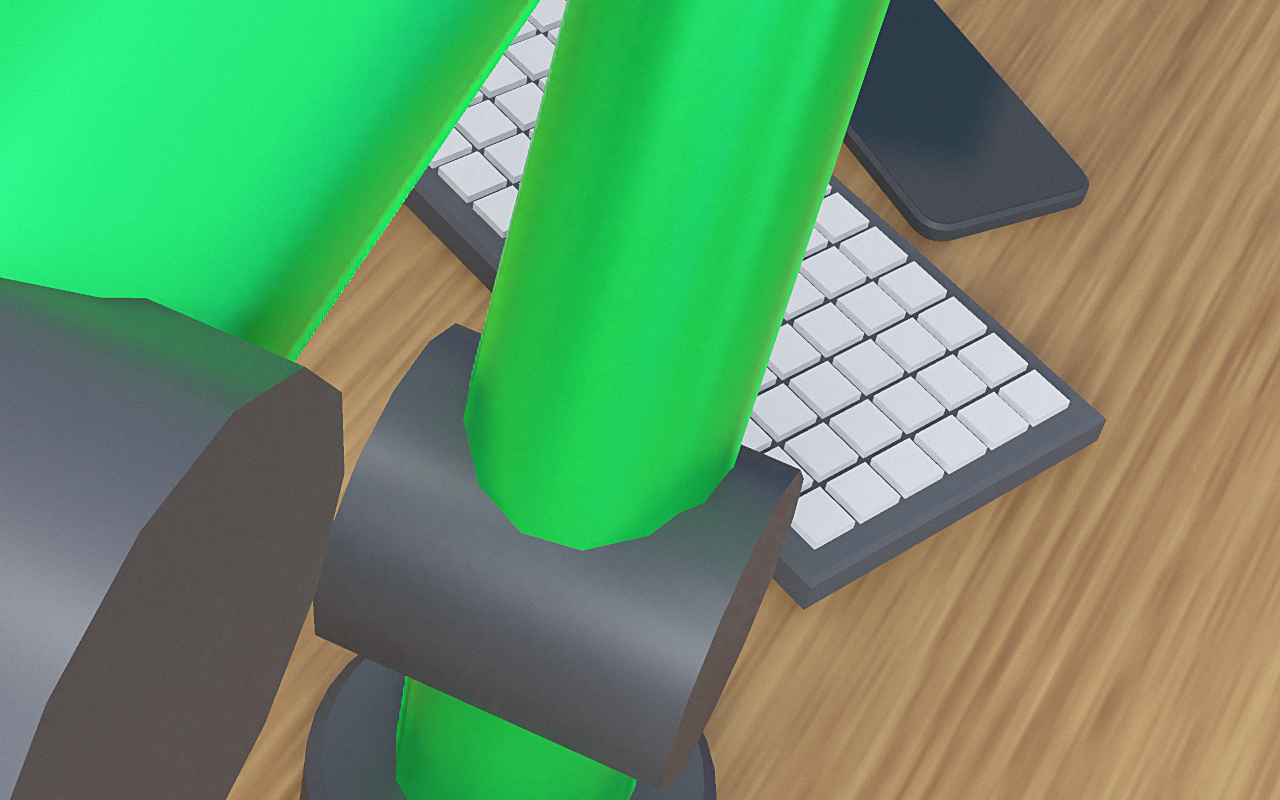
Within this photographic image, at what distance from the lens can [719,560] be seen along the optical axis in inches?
22.44

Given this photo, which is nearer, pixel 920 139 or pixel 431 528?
pixel 431 528

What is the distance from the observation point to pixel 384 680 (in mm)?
683

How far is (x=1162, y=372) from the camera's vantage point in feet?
2.841

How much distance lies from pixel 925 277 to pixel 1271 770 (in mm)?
198

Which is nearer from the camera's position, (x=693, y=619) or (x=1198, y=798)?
(x=693, y=619)

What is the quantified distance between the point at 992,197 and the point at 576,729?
371 mm

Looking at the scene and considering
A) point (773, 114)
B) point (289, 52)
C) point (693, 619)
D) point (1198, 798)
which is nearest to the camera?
point (289, 52)

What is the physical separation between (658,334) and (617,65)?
0.059m

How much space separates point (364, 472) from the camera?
1.899ft

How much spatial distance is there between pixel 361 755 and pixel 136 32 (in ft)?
1.326

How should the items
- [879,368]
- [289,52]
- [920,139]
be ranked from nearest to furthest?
[289,52] → [879,368] → [920,139]

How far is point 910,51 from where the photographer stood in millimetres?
948

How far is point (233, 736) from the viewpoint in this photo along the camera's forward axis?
31.1cm

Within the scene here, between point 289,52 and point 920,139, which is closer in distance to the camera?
point 289,52

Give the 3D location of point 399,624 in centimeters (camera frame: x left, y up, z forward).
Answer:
(5.4, -5.1, 58.6)

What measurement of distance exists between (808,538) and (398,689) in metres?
0.146

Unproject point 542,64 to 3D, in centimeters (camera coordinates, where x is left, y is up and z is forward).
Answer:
(3.4, 11.5, 89.5)

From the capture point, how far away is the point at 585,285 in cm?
53.6

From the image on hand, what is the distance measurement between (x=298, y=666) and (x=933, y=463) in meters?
0.205

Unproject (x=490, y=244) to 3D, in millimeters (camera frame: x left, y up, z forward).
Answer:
(48, 50, 834)

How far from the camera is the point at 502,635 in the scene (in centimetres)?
57.7

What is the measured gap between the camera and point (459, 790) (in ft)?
2.087
